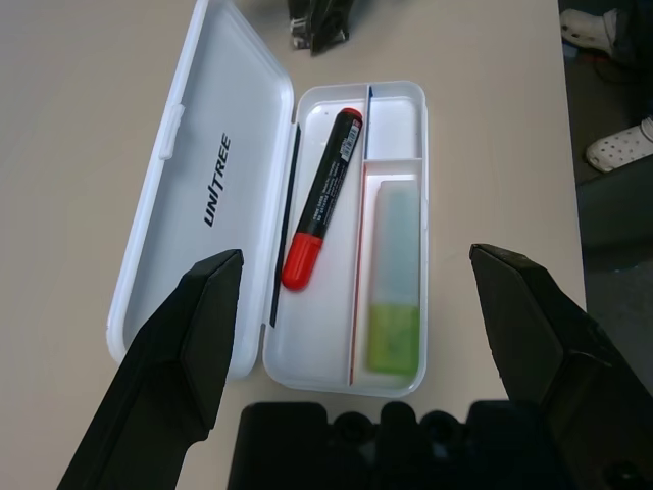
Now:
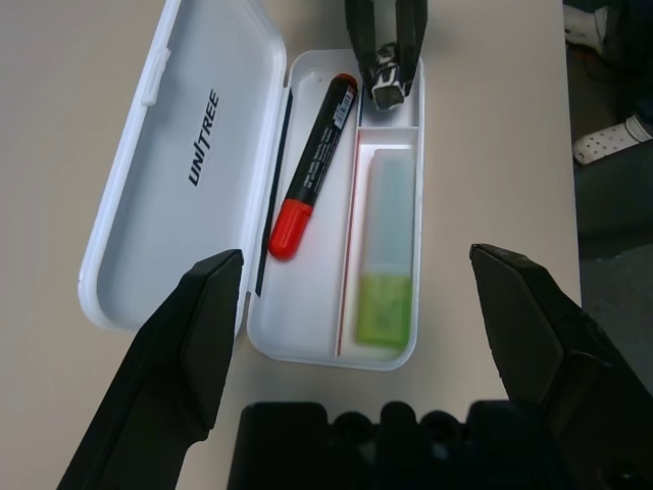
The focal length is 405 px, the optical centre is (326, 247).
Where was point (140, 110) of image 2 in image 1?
[158, 164]
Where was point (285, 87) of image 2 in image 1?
[293, 123]
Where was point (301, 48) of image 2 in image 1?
[307, 84]
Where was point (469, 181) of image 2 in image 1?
[474, 208]
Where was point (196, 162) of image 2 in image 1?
[210, 204]
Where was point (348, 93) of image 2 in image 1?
[353, 127]
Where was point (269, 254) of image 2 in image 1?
[282, 286]
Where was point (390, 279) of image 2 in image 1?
[398, 308]
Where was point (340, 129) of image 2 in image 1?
[346, 162]
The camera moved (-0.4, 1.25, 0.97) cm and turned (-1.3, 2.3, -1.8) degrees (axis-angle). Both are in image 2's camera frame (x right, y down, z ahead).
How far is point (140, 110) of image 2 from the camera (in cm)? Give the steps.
In image 1: (158, 164)
Lens distortion: small
Corrected for the turn = (158, 164) rotated by (1.3, -2.3, 1.8) degrees = (141, 147)
Parallax in y = 147 - 110 = 37 px
Pixels from centre = 147 - 247 = -100 px
Depth = (focal length × move down - pixels from centre × move ahead) / parallax = (405 × 1.25 - (-100) × 0.97) / 37 = (506.25 - (-97)) / 37 = 603.25 / 37 = 16.3 cm
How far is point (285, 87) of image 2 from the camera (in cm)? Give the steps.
In image 1: (293, 123)
Lens distortion: small
Corrected for the turn = (293, 123) rotated by (1.3, -2.3, 1.8) degrees = (280, 111)
Parallax in y = 111 - 87 = 24 px
Pixels from centre = 111 - 247 = -136 px
Depth = (focal length × move down - pixels from centre × move ahead) / parallax = (405 × 1.25 - (-136) × 0.97) / 24 = (506.25 - (-131.92)) / 24 = 638.17 / 24 = 26.6 cm
